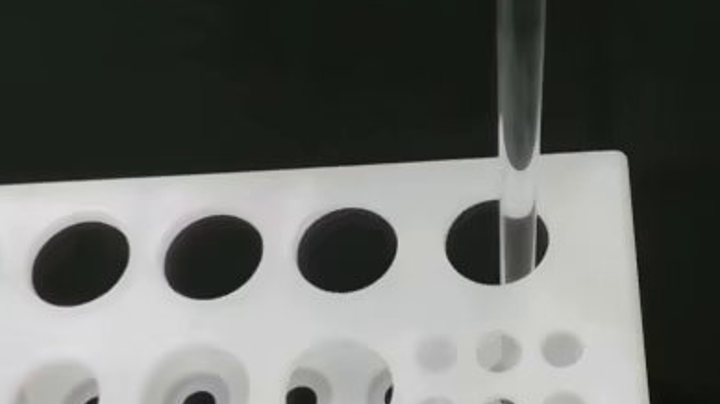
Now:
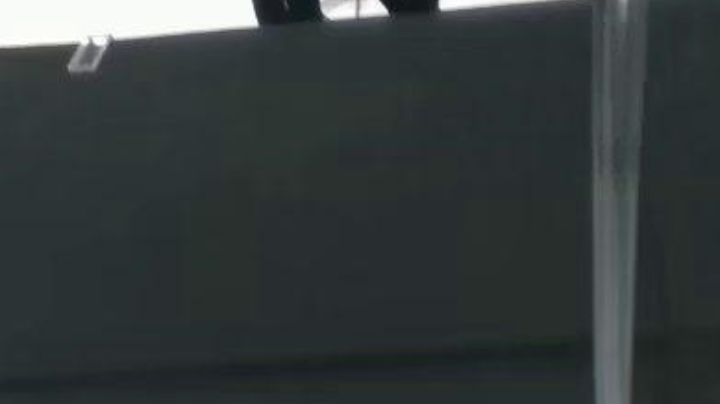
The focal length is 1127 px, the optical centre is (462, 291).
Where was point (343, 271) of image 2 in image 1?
out of view
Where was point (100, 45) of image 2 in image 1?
out of view
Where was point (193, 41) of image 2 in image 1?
out of view
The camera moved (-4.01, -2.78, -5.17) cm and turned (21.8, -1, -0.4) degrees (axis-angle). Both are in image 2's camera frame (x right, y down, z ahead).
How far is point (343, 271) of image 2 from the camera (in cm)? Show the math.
In image 1: out of view, so can't triangulate
Estimated depth: about 56.3 cm
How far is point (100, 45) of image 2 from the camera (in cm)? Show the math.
In image 1: out of view, so can't triangulate
Estimated depth: about 77.5 cm
